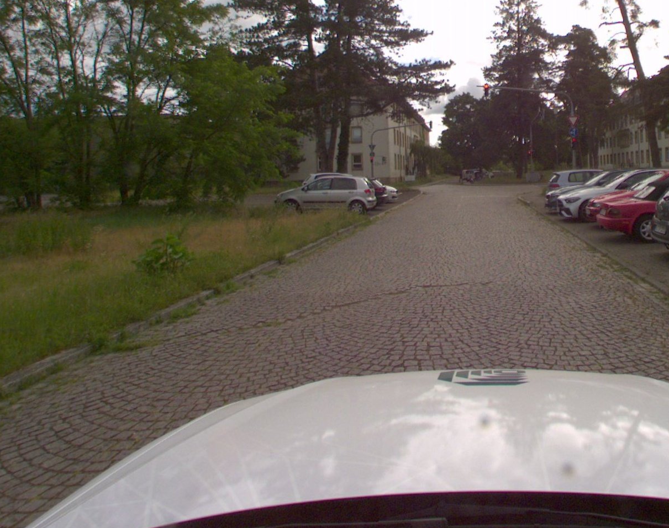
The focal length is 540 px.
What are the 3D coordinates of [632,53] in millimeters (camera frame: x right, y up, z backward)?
(21011, 14481, -32784)

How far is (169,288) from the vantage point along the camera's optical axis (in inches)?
305

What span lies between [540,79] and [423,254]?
51.0 metres

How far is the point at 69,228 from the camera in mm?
13320

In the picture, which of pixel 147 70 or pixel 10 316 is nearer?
pixel 10 316

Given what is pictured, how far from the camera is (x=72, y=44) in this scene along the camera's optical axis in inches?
787

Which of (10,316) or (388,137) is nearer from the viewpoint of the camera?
(10,316)

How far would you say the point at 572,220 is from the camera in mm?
14771

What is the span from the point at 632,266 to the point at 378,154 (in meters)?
62.6

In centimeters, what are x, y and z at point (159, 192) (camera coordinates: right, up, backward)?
(-556, 250, -2004)

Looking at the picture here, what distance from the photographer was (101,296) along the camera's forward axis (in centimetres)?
729

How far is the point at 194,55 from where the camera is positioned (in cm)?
1965

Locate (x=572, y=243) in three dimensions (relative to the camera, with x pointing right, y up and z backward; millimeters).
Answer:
(5058, 328, -10732)

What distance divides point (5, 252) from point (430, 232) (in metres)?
8.62

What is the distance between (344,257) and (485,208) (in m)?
12.1

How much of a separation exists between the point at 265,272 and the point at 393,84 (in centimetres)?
3400

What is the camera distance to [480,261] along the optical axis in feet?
28.5

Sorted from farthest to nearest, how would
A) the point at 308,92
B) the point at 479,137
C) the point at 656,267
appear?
1. the point at 479,137
2. the point at 308,92
3. the point at 656,267

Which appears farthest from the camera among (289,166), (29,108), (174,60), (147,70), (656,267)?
(289,166)

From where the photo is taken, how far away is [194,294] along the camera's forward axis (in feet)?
26.1

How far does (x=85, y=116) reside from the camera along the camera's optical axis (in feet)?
59.8

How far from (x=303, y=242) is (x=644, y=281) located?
7532mm

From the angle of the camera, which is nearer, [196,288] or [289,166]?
[196,288]
